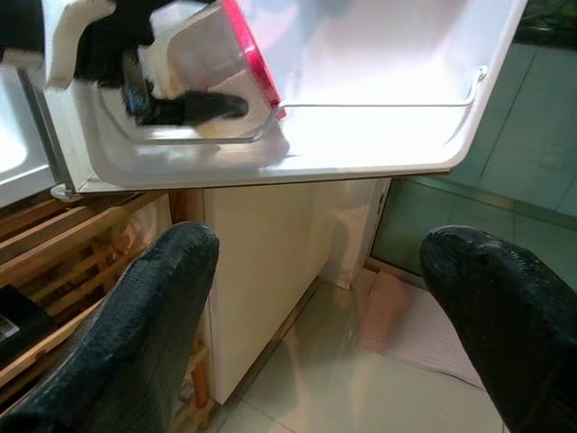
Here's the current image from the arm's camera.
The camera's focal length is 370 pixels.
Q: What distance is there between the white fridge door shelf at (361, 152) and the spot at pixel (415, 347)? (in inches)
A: 30.1 inches.
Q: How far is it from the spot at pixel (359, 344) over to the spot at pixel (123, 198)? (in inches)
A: 28.5 inches.
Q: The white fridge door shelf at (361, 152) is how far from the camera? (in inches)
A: 11.5 inches.
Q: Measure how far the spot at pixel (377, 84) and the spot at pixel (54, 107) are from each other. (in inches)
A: 10.0 inches.
